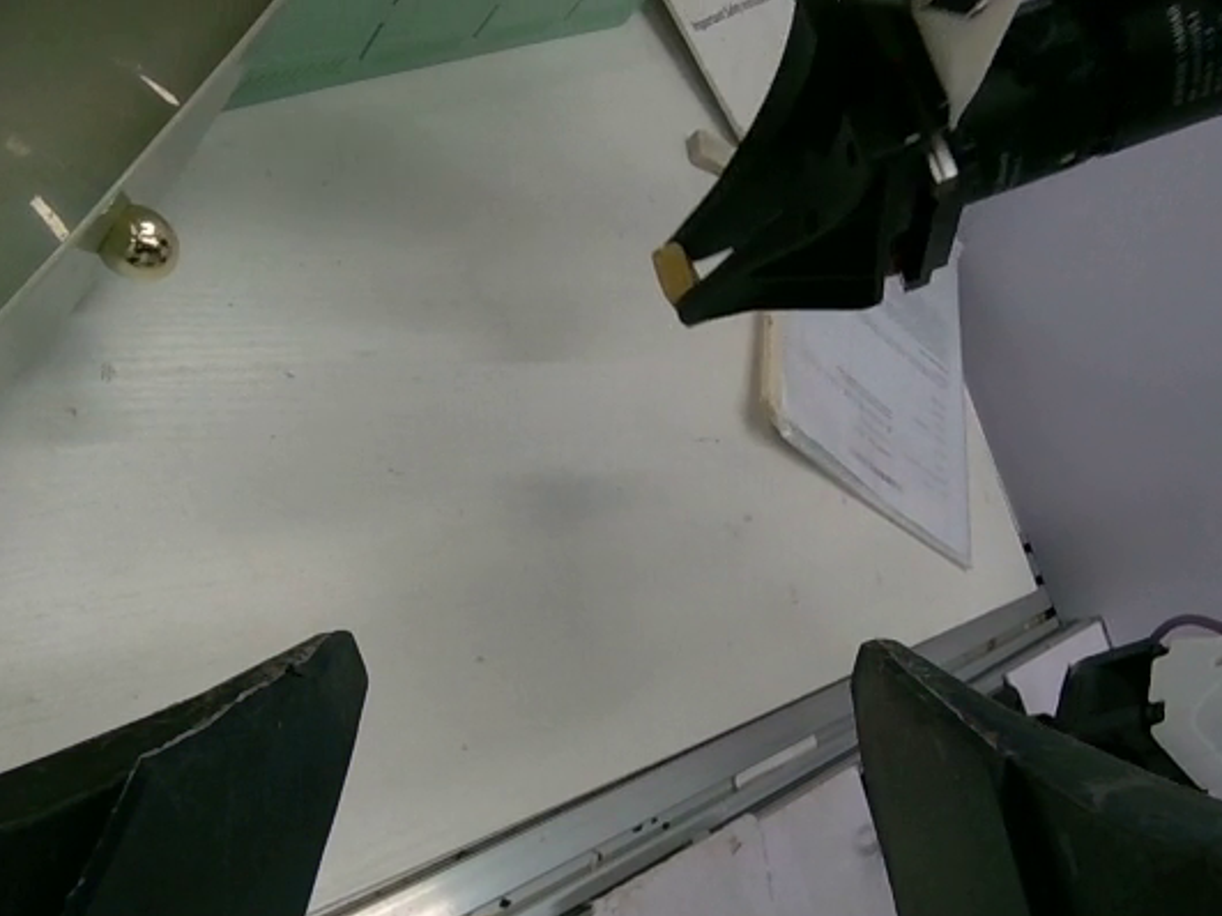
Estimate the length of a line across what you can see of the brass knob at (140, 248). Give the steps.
True span ~ 2.1 cm
Endpoints: (126, 275), (159, 214)
Apparent span = sqrt((159 - 126)**2 + (275 - 214)**2) = 69 px
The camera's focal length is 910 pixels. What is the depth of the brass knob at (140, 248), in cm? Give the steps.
Distance from the camera = focal length * true span / apparent span = 910 * 2.1 / 69 = 27.7 cm
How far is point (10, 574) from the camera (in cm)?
28.2
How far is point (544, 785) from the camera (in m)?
0.387
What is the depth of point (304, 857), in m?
0.128
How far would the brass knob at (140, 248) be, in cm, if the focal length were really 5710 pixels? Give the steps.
Distance from the camera = focal length * true span / apparent span = 5710 * 2.1 / 69 = 173.8 cm
